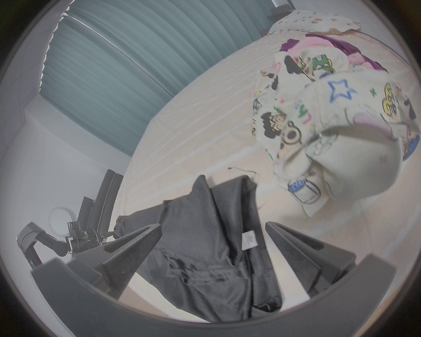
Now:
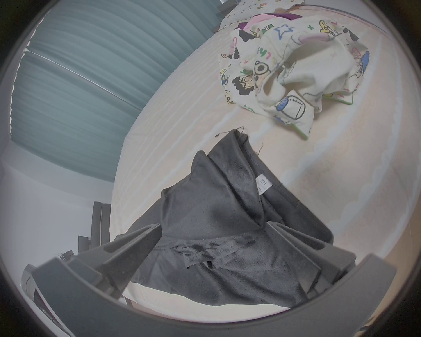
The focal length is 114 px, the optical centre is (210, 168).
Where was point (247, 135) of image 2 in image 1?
[255, 184]
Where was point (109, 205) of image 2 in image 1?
[121, 177]
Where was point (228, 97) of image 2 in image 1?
[254, 129]
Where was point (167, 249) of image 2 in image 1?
[158, 250]
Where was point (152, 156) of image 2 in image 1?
[169, 156]
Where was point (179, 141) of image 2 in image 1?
[195, 155]
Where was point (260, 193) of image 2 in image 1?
[243, 248]
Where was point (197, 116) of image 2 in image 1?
[219, 135]
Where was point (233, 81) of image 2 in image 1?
[262, 116]
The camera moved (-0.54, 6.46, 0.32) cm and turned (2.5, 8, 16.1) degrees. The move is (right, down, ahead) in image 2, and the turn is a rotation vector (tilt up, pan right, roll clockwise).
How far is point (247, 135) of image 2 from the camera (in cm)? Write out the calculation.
Same point in image 1: (255, 184)
Lens distortion: small
With the camera's turn undone = (255, 184) rotated by (-2.5, -8, -16.1) degrees = (241, 178)
Disparity in y = 178 - 135 = 43 px
Pixels from centre = 178 - 168 = 10 px
Depth = (focal length · move down - pixels from centre · move ahead) / disparity = (114 · 6.46 - 10 · 0.32) / 43 = (736.44 - 3.2) / 43 = 733.24 / 43 = 17.1 cm
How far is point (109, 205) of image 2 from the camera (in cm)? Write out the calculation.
Same point in image 1: (121, 177)
Lens distortion: too large to triangulate
Estimated depth ≈ 165.0 cm
